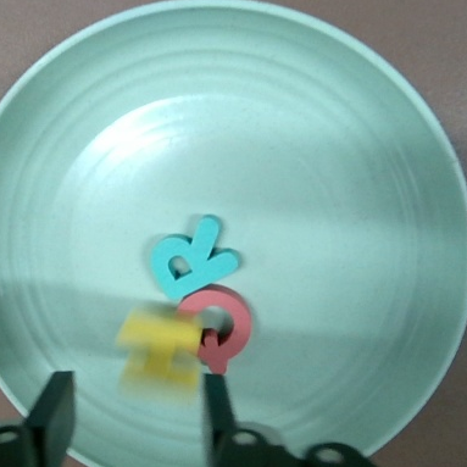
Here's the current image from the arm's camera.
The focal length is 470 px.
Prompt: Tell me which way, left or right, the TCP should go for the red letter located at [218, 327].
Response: right

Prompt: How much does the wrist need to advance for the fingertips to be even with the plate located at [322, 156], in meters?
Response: 0.030 m

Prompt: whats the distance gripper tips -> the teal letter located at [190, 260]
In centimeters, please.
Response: 6.4 cm

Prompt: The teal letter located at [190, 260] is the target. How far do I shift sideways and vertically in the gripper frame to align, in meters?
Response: right by 0.020 m, then up by 0.048 m

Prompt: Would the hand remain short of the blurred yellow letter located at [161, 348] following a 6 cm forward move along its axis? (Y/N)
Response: N

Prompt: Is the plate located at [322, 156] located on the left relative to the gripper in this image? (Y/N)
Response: N

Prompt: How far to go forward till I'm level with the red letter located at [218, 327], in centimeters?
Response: 4.3 cm

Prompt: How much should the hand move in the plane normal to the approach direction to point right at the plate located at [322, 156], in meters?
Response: right by 0.072 m, then up by 0.091 m

